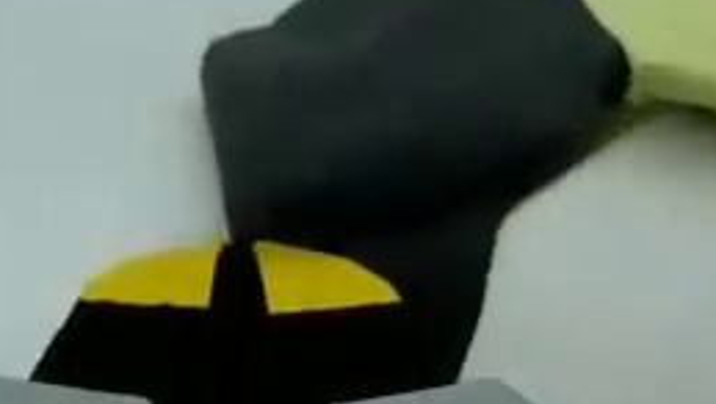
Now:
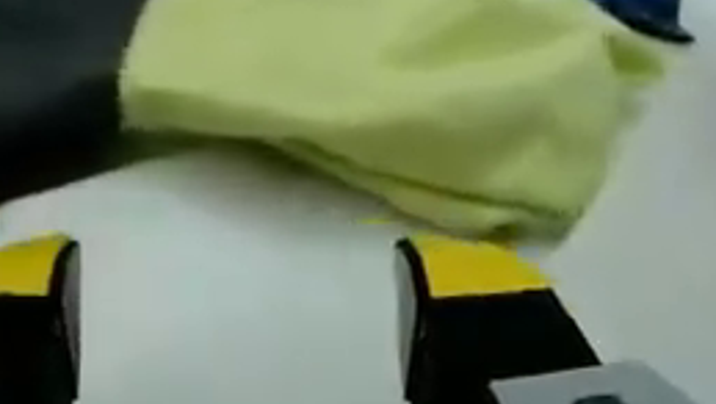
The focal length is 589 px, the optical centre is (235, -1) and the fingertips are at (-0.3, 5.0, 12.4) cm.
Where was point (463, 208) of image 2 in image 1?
out of view
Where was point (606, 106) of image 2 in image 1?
out of view
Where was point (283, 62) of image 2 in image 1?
[687, 22]
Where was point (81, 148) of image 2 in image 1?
[593, 123]
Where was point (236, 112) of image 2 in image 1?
[698, 81]
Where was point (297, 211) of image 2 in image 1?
out of view
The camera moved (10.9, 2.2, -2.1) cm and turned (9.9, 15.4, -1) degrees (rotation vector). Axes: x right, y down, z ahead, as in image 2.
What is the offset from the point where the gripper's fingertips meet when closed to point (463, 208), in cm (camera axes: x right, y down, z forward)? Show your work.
Same point in image 1: out of view, so can't triangulate
Depth by eye ≈ 20.0 cm
Right of the camera ≈ 8.6 cm
Down from the camera ≈ 7.8 cm
Offset = (right, down, depth) - fingertips = (8.6, 7.8, 20.0) - (-0.3, 5.0, 12.4) = (8.9, 2.8, 7.6) cm
Would the fingertips close on that exact spot? no
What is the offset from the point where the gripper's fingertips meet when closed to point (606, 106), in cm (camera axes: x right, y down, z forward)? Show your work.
Same point in image 1: out of view, so can't triangulate
Depth by eye ≈ 23.1 cm
Right of the camera ≈ 17.2 cm
Down from the camera ≈ 5.0 cm
Offset = (right, down, depth) - fingertips = (17.2, 5.0, 23.1) - (-0.3, 5.0, 12.4) = (17.5, 0.0, 10.7) cm
Would the fingertips close on that exact spot? no
